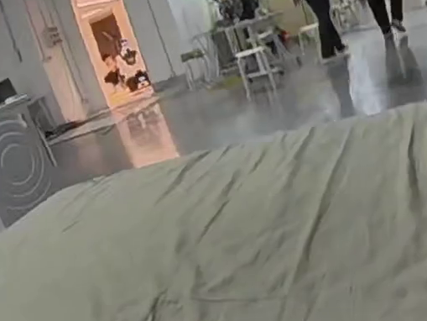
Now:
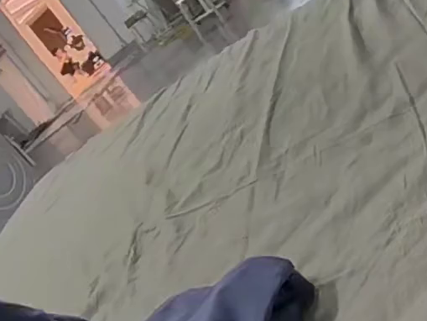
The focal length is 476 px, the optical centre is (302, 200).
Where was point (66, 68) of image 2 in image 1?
[111, 77]
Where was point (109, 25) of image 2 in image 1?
[165, 52]
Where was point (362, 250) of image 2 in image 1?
out of view
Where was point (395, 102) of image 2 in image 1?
out of view
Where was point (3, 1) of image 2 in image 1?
out of view
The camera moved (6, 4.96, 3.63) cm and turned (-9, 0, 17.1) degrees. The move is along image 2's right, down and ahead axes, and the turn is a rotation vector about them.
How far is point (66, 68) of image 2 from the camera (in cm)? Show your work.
In image 1: (111, 77)
Lens distortion: too large to triangulate
Depth by eye ~ 707.8 cm
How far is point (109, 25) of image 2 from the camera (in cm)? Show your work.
In image 1: (165, 52)
Lens distortion: too large to triangulate
Depth by eye ~ 677.6 cm
